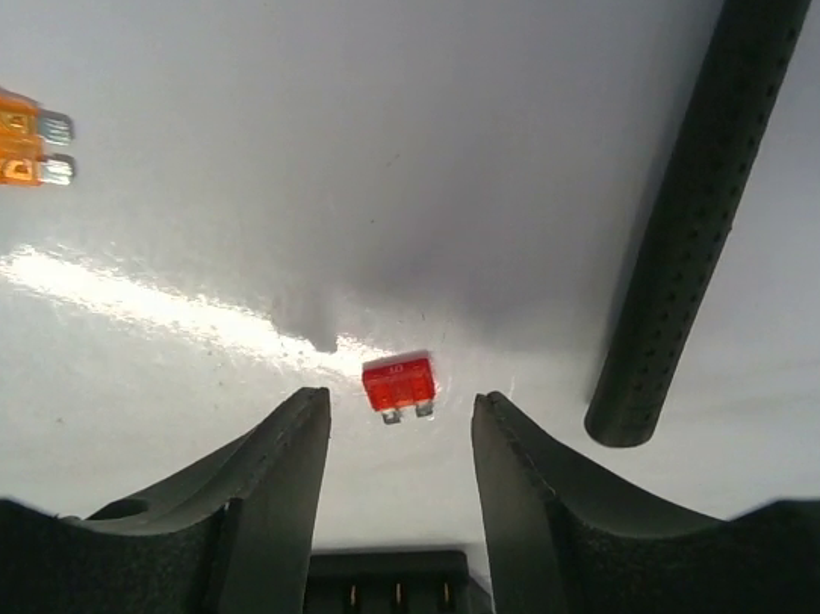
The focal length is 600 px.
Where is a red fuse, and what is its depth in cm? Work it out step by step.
Location: (398, 383)
Edges: (367, 396), (432, 382)
Apparent size = √((432 - 367)² + (396 - 382)²) = 66 px
Physical size ≈ 1.9 cm
Depth = focal length × physical size / apparent size = 600 × 1.9 / 66 = 17.3 cm
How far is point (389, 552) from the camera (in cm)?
20.0
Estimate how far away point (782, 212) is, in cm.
15.1
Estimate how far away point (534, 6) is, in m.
0.12
